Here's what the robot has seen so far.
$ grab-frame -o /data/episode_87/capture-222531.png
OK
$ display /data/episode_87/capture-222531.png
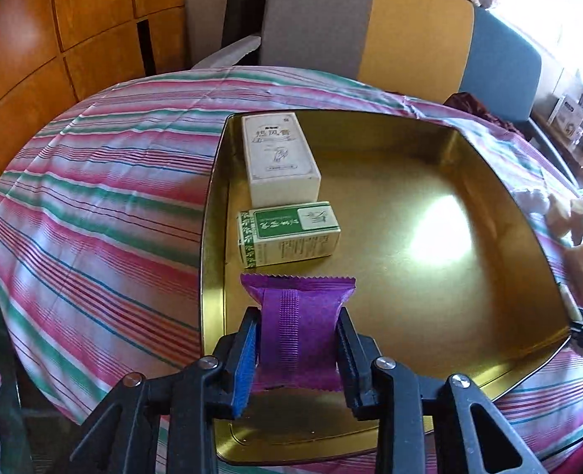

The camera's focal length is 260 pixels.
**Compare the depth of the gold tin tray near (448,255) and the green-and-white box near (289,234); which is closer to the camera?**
The green-and-white box is closest.

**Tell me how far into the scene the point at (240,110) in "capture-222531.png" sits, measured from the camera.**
It's about 13.3 inches away.

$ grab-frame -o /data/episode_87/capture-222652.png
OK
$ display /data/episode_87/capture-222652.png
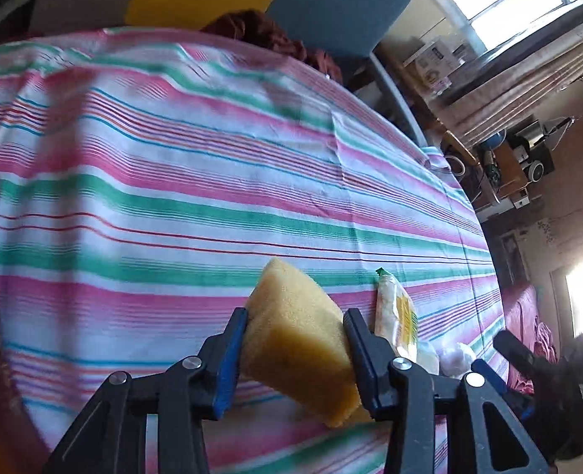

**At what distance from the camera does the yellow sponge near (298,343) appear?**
3.4 inches, roughly.

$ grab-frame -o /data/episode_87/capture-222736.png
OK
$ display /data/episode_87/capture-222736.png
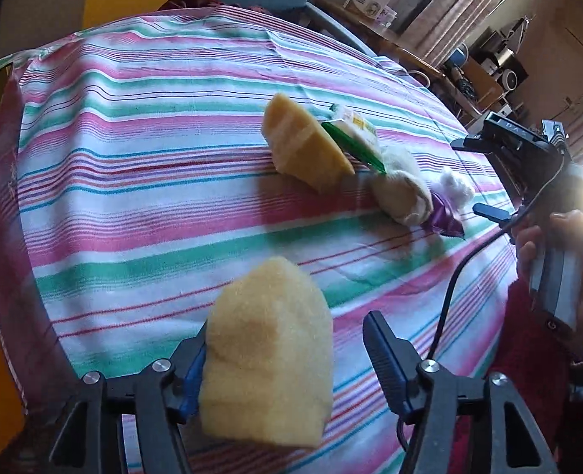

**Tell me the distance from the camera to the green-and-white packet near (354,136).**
The green-and-white packet near (354,136) sits about 7.3 inches away.

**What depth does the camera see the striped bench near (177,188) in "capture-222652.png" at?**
Looks like 6.5 inches.

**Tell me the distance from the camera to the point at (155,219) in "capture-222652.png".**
5.8 inches from the camera.

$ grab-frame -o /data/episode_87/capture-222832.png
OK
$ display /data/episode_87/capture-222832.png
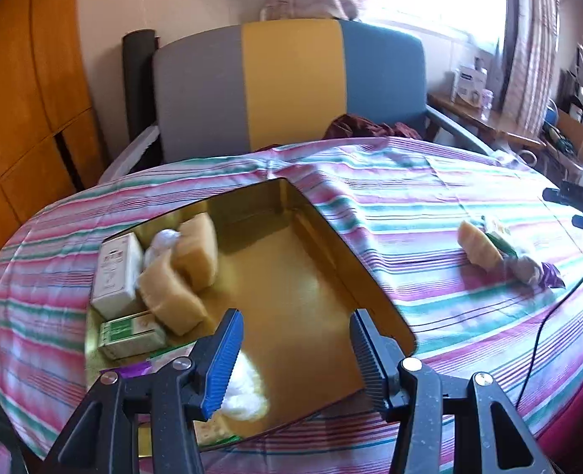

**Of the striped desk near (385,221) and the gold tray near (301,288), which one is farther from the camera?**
The striped desk is the more distant one.

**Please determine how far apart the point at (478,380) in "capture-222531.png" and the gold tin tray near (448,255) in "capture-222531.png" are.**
They're about 4.7 inches apart.

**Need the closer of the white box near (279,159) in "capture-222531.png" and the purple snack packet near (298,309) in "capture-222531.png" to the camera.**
The purple snack packet, it seems.

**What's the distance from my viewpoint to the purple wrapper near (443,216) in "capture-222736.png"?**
I'd say 8.1 inches.

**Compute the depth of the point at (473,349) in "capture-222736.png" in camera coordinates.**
Depth: 7.3 inches.

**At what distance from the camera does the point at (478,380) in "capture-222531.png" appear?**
About 5.6 inches.

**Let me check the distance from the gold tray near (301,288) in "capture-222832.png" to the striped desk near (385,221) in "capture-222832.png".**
Just about 6.7 inches.

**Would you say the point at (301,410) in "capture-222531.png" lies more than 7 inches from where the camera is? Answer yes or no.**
No

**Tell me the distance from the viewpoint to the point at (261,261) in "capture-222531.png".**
Somewhere near 7.4 inches.

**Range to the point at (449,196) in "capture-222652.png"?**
Around 19.1 inches.

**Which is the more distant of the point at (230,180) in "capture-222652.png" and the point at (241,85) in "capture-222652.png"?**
The point at (241,85) in "capture-222652.png", it's more distant.

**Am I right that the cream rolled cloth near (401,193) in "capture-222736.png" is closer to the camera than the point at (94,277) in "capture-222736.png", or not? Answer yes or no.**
No

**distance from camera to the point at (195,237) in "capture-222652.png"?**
About 6.3 inches from the camera.

